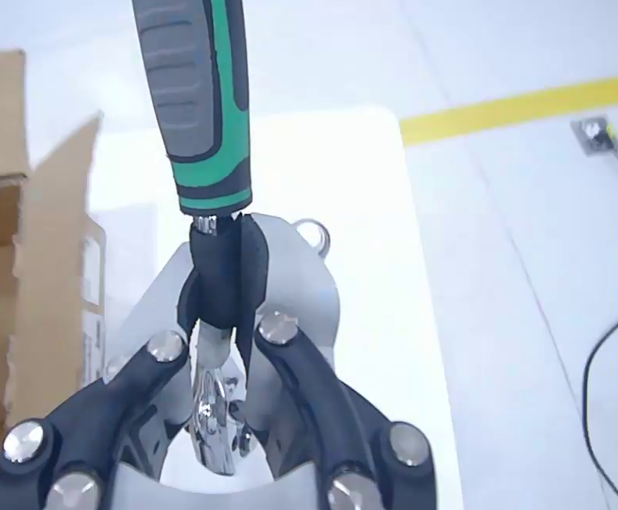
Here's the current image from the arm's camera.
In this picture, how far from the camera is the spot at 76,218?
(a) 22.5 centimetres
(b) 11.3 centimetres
a
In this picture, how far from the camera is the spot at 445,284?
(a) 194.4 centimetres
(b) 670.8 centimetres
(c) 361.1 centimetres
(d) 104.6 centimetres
d
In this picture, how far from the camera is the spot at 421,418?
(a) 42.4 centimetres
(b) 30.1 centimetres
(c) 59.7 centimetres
a
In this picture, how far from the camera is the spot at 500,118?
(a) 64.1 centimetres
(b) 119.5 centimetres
b
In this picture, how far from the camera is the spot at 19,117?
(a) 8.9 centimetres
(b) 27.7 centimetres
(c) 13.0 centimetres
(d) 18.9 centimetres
b
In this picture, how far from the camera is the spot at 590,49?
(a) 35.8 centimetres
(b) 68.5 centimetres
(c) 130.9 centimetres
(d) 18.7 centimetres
c
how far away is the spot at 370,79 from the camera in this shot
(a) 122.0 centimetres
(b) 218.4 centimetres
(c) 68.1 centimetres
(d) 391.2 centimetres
a
